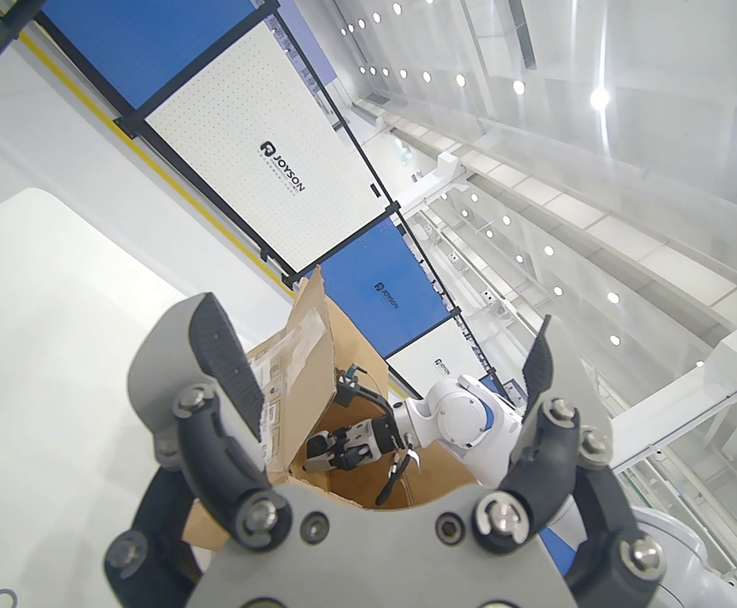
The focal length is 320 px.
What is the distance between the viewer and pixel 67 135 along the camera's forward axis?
152.1 cm

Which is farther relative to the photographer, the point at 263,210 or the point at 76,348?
the point at 263,210

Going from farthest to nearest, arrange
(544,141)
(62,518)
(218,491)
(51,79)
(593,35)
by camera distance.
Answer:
(544,141)
(593,35)
(51,79)
(62,518)
(218,491)

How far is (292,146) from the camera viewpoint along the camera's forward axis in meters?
2.27

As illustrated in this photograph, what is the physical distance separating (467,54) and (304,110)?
6.11m

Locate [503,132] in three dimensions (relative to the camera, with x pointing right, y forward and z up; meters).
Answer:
(3.037, 6.963, 3.875)

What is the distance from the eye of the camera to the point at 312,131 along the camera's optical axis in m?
2.23

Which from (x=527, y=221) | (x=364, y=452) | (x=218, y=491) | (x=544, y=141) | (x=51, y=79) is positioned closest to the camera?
(x=218, y=491)

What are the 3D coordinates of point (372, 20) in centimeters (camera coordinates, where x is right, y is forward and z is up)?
(5.8, 755.4, 697.6)

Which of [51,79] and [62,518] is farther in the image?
[51,79]

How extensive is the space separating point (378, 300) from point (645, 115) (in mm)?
4989

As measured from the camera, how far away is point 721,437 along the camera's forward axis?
5.25 meters

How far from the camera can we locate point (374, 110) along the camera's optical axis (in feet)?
26.60

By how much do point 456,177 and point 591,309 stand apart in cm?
457.0

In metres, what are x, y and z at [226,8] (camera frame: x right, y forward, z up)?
(-0.823, 1.755, 1.690)

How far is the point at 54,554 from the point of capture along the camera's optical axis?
0.25 metres

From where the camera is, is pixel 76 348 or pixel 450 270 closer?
pixel 76 348

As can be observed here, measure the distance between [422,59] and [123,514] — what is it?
963.9cm

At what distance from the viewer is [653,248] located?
17.103ft

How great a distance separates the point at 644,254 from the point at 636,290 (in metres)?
0.70

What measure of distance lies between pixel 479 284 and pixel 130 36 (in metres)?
7.13

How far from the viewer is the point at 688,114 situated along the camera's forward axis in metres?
3.75

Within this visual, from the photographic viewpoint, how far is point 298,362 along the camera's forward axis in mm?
371
